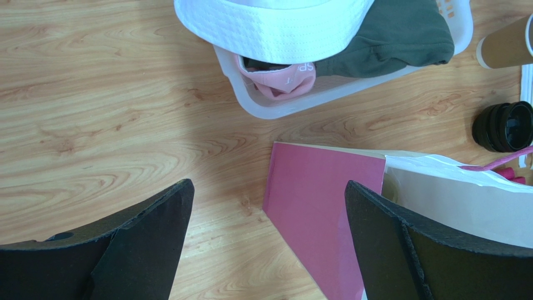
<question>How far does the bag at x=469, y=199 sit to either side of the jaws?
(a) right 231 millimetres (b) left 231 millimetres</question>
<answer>a</answer>
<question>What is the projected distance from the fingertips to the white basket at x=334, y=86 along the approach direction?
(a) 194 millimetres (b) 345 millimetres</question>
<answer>a</answer>
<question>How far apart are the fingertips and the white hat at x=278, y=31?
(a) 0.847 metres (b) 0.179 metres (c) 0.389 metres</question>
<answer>b</answer>
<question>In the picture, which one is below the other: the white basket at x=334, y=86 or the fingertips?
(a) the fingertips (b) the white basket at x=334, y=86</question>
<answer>a</answer>
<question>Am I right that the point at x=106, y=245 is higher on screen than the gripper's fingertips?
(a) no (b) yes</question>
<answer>a</answer>
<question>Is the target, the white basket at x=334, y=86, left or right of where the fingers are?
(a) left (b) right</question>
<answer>b</answer>
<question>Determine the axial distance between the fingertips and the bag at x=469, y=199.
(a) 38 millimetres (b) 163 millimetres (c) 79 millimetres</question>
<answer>c</answer>
